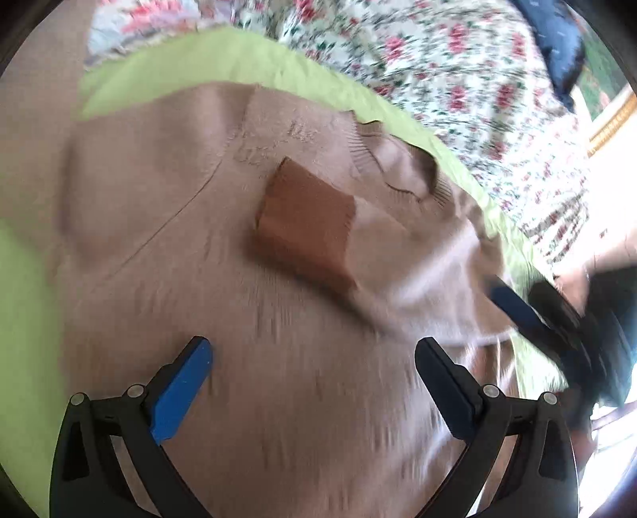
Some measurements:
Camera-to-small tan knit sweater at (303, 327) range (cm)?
~12.1 cm
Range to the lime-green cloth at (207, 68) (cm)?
~15.5 cm
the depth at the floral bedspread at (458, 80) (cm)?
~24.6 cm
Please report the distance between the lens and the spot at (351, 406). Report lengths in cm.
~11.4 cm
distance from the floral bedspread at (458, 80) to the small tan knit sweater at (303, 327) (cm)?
~41.2 cm
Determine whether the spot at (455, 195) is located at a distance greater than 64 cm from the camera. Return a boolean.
false
